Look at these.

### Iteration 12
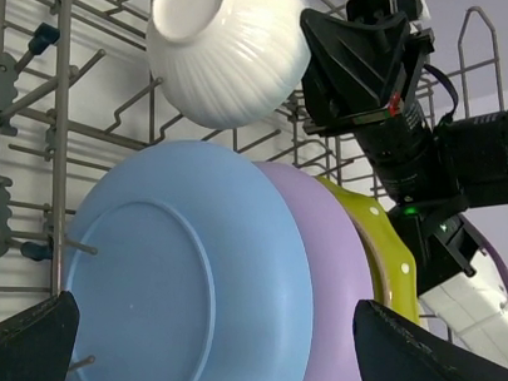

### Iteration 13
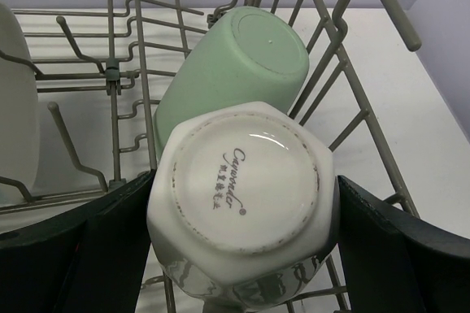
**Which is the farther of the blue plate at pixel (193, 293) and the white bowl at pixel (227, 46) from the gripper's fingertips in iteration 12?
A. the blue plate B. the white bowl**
B

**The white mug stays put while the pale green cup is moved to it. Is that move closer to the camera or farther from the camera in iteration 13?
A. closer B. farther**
A

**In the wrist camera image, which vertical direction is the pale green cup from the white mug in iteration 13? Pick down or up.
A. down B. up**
B

